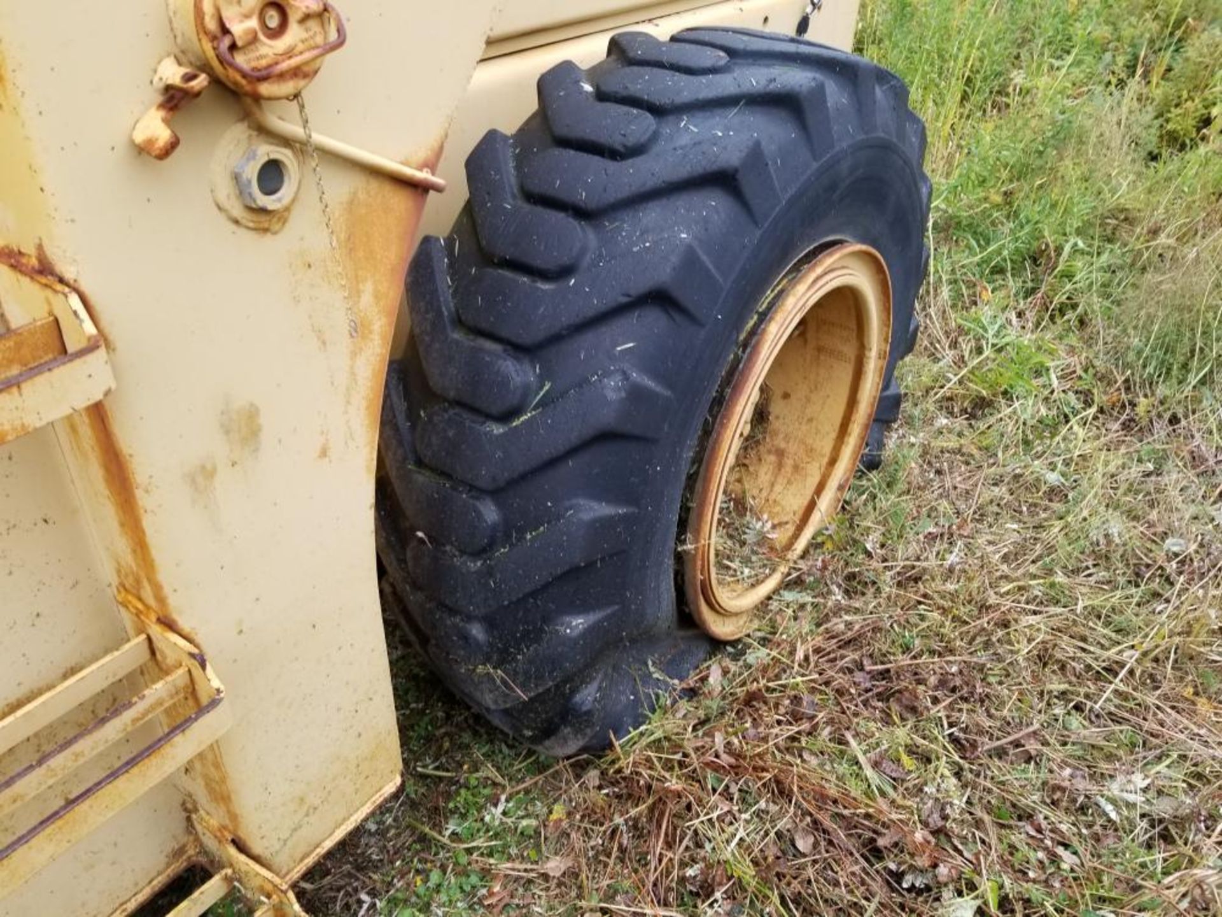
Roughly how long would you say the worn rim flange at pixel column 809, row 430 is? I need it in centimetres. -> 72 centimeters
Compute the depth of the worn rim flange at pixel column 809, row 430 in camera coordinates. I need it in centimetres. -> 284 centimeters
